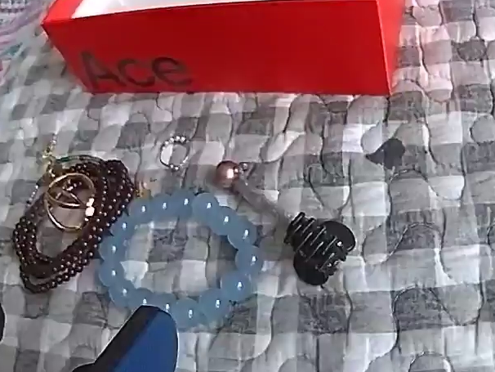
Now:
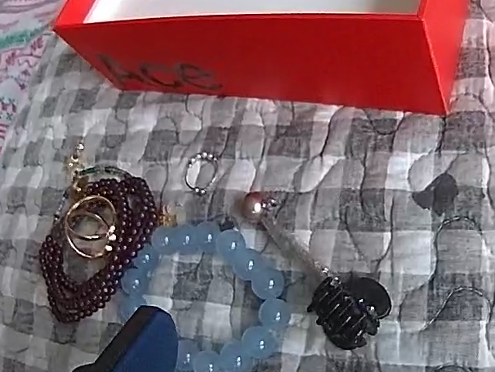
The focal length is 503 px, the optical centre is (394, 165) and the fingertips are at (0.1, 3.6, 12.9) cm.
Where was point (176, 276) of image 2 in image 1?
[152, 242]
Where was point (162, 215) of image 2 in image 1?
[137, 190]
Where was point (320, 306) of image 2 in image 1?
[294, 237]
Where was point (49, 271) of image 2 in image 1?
[22, 250]
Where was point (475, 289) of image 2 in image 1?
[427, 223]
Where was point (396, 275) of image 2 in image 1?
[357, 217]
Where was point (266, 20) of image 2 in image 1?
[247, 7]
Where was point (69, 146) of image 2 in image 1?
[41, 143]
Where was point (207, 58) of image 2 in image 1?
[185, 49]
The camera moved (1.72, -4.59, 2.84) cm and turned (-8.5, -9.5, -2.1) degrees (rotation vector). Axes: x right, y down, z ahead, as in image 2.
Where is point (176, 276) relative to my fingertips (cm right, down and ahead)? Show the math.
Same point in image 1: (152, 242)
Lens distortion: large, but it has little effect on this depth
With the camera's turn undone = (152, 242) rotated by (8.5, 9.5, 2.1) degrees = (249, 157)
Shift in y = 157 - 276 = -119 px
Pixels from centre = 157 - 165 = -8 px
Depth = (focal length * move down - pixels from centre * move ahead) / shift = (503 * (-4.59) - (-8) * 2.84) / (-119) = (-2308.77 - (-22.72)) / (-119) = -2286.05 / (-119) = 19.2 cm
Right of the camera ≈ -9.0 cm
Down from the camera ≈ 4.6 cm
Offset = (right, down, depth) - fingertips = (-9.0, 4.6, 19.2) - (0.1, 3.6, 12.9) = (-9.1, 1.0, 6.3) cm
Between the fingers? no
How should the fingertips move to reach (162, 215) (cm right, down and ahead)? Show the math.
Same point in image 1: (137, 190)
Lens distortion: large, but it has little effect on this depth
With the camera's turn undone = (137, 190) rotated by (8.5, 9.5, 2.1) degrees = (235, 108)
Shift in y = 108 - 215 = -107 px
Pixels from centre = 108 - 165 = -57 px
Depth = (focal length * move down - pixels from centre * move ahead) / shift = (503 * (-4.59) - (-57) * 2.84) / (-107) = (-2308.77 - (-161.88)) / (-107) = -2146.89 / (-107) = 20.1 cm
Right of the camera ≈ -10.1 cm
Down from the camera ≈ 2.2 cm
Offset = (right, down, depth) - fingertips = (-10.1, 2.2, 20.1) - (0.1, 3.6, 12.9) = (-10.2, -1.4, 7.2) cm
Between the fingers? no
